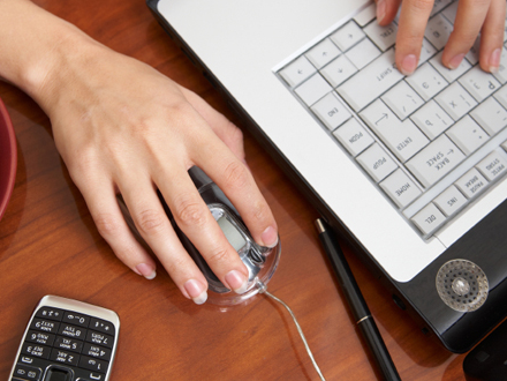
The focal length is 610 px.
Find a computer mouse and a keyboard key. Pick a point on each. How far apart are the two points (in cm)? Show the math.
Computer mouse: at (235, 238), depth ~ 33.7 cm
Keyboard key: at (370, 82), depth ~ 35.9 cm
Gap in the image plane ~ 11.9 cm
Depth gap = 35.9 - 33.7 = 2.2 cm
Total distance = sqrt(gap in the image plane**2 + depth gap**2) = sqrt(11.9**2 + 2.2**2) = 12.1 cm
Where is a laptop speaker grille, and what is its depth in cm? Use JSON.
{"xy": [462, 285], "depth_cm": 33.5}
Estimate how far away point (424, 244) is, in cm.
33.7
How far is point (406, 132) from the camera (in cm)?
35.2
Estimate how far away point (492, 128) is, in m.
0.361
